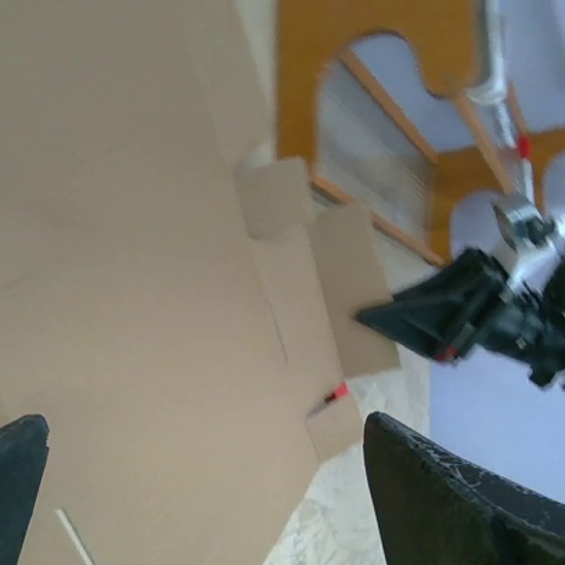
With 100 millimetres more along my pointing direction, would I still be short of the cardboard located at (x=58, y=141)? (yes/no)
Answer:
yes
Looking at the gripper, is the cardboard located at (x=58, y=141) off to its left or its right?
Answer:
left
